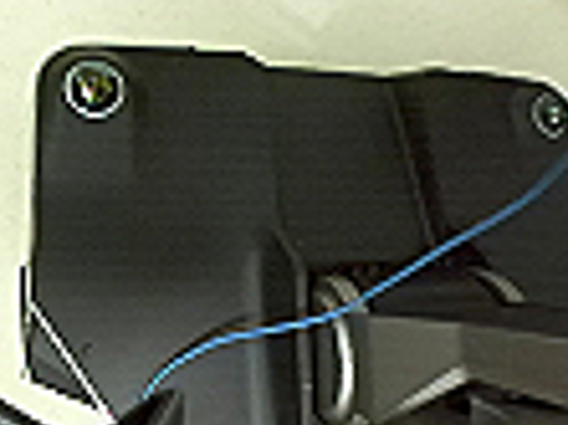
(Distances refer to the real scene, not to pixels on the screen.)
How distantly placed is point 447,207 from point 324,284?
0.710ft

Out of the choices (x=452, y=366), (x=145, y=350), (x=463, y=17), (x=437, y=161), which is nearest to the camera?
(x=452, y=366)

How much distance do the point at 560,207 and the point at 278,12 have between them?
54.4 centimetres

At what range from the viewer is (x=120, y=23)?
72.8 cm

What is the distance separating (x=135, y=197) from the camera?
417mm

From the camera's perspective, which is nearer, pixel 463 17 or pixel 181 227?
pixel 181 227

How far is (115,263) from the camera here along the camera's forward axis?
0.398 m

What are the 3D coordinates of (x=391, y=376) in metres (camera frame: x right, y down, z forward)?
(0.074, 0.114, 0.331)

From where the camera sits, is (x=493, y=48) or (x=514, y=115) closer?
(x=514, y=115)

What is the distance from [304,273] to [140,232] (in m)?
0.151

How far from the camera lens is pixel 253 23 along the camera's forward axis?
2.659 ft

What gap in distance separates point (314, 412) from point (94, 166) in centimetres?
28.7

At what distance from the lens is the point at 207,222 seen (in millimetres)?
430

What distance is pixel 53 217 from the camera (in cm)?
39.1

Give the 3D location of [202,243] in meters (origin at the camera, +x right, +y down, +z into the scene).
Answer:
(-0.076, 0.028, 0.424)

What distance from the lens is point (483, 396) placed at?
0.947 ft

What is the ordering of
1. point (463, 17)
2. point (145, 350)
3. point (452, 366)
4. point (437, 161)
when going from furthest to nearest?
1. point (463, 17)
2. point (437, 161)
3. point (145, 350)
4. point (452, 366)

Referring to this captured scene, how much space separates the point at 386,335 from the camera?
0.333 metres

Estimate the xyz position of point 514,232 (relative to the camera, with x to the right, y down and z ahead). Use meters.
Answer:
(0.265, 0.024, 0.563)

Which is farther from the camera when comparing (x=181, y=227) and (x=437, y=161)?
(x=437, y=161)

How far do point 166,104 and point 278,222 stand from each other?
6.24 inches

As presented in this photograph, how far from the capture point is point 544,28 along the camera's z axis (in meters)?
1.012

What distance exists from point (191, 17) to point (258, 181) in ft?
1.496
